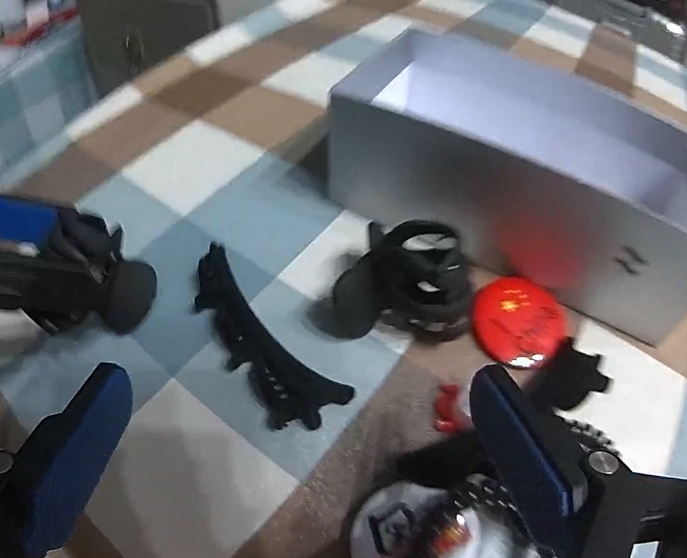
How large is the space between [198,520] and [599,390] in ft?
0.497

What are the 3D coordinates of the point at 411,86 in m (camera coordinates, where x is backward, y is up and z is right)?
(-0.248, 0.115, 0.043)

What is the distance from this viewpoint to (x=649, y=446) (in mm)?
143

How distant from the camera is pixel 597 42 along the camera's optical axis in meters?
0.396

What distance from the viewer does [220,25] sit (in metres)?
0.369

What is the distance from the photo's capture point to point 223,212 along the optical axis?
215 millimetres

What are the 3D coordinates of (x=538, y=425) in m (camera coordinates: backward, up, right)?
(-0.083, -0.031, 0.041)

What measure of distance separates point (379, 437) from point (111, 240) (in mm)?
116

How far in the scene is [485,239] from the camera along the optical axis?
0.184m

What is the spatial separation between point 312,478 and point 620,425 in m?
0.124

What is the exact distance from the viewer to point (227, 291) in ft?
0.570

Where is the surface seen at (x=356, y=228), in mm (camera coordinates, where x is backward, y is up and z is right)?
(-211, 24, 6)

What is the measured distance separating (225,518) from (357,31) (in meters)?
0.385

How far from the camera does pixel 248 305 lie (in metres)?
0.171

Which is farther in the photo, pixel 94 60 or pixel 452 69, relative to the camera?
pixel 94 60

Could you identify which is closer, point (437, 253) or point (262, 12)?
point (437, 253)

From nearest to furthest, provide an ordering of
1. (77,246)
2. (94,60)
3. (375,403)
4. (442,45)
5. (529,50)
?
(77,246), (375,403), (442,45), (529,50), (94,60)

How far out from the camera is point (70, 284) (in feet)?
0.397

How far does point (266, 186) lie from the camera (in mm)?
227

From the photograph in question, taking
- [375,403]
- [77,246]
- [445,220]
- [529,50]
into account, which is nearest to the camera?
[77,246]

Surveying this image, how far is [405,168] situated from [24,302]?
151 millimetres

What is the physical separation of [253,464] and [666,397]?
17.6cm

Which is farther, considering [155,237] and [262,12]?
[262,12]
